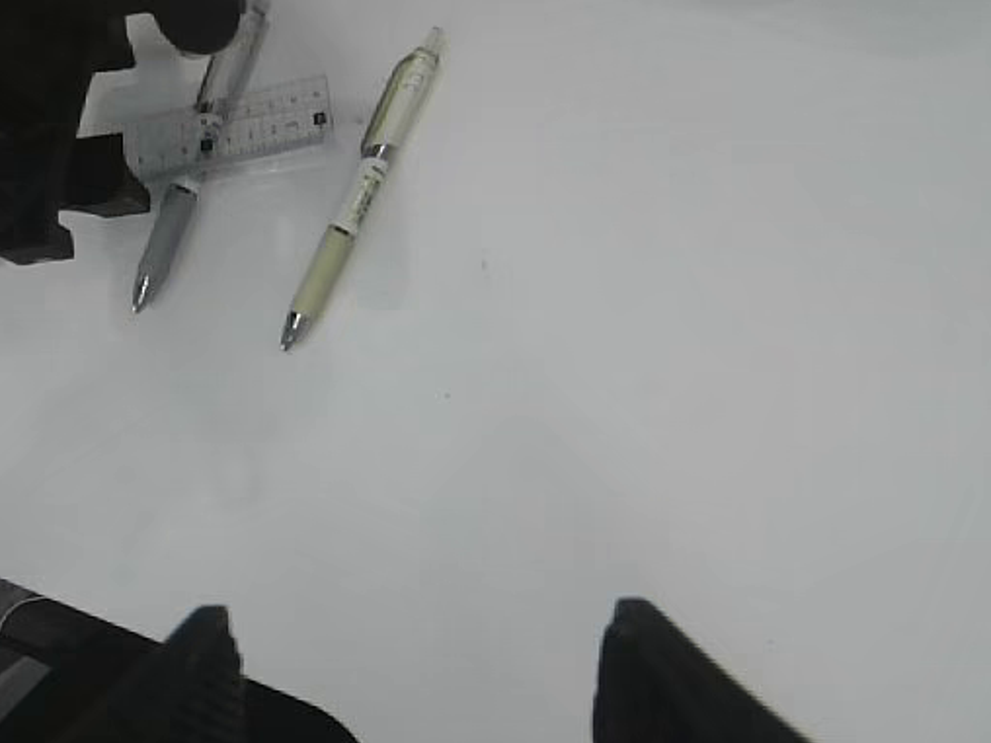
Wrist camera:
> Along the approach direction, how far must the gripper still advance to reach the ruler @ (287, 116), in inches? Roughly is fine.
13 inches.
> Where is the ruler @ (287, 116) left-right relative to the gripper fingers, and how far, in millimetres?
Close to 47 millimetres left.
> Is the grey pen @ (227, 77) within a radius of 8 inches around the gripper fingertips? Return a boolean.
False
